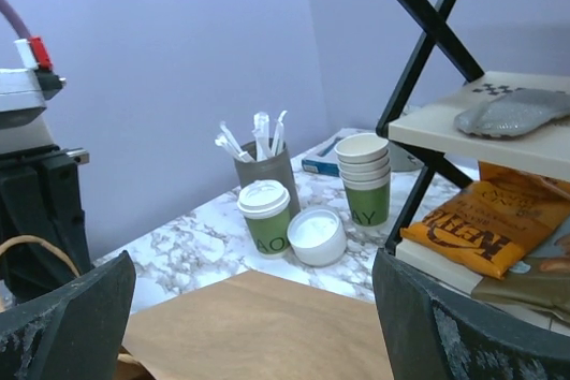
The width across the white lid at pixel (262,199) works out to 8.5cm.
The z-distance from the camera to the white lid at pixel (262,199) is 69.6cm.
